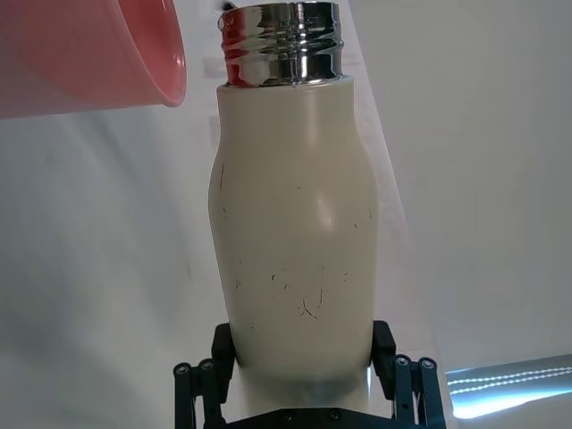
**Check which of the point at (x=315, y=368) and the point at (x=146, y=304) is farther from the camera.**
point at (x=146, y=304)

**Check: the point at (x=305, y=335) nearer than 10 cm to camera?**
No

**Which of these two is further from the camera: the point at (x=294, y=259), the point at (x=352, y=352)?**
point at (x=352, y=352)

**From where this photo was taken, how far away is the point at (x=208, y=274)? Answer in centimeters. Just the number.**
45.4

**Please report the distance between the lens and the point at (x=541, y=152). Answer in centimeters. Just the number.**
71.2

